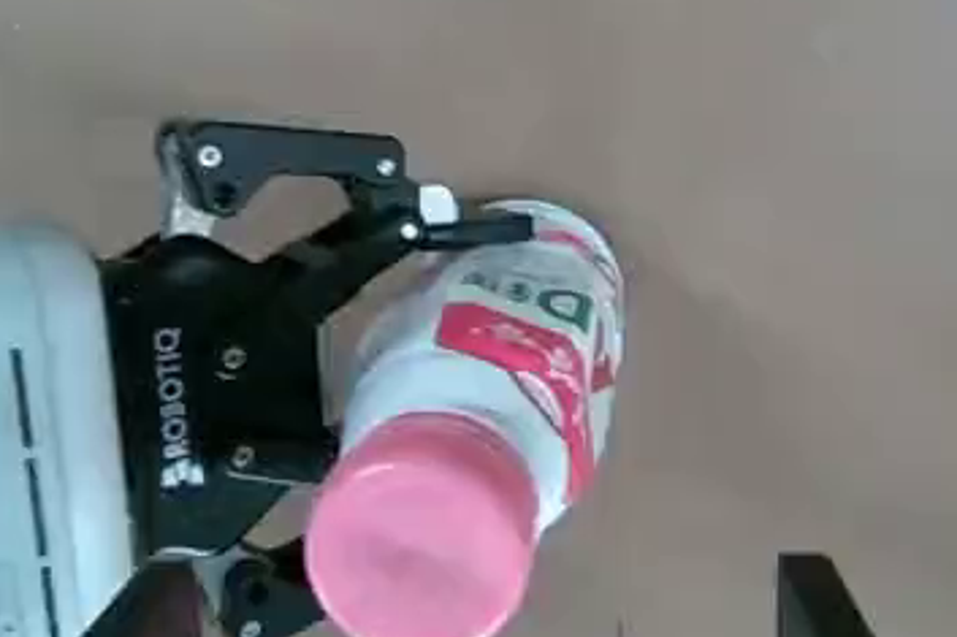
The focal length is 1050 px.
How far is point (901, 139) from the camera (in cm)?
35.9
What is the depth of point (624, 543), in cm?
38.9
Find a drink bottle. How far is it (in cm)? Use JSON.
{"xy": [497, 391], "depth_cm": 20.7}
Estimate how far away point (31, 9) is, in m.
0.377
